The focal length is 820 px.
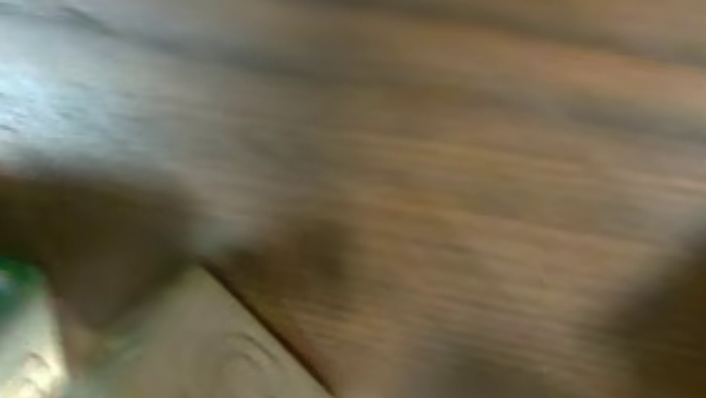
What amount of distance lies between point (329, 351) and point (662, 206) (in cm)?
5.1

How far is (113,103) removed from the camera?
0.107 meters

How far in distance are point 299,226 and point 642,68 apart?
0.047 meters

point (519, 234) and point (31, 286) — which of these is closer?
point (519, 234)

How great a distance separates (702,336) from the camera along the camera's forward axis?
0.319 ft

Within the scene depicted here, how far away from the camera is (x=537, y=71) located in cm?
8.7

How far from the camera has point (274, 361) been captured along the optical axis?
0.381 feet

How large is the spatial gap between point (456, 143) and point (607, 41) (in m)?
0.021

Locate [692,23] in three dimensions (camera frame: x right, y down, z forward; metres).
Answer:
(0.034, -0.018, 0.080)

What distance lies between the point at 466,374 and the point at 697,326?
0.031 meters

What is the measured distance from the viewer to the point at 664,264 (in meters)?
0.094

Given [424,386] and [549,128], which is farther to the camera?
[424,386]

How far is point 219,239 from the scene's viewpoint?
11.3cm

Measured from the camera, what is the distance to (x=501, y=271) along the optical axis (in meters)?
0.101

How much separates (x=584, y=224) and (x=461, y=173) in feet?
0.051

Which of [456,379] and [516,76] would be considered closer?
[516,76]

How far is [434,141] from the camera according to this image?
0.095 metres

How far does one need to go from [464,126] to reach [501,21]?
13mm

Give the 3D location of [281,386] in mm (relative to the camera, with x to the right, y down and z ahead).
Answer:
(-10, 26, 115)

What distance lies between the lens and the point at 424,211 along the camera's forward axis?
10.0cm

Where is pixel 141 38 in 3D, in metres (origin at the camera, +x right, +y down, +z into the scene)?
(-0.026, -0.020, 0.101)
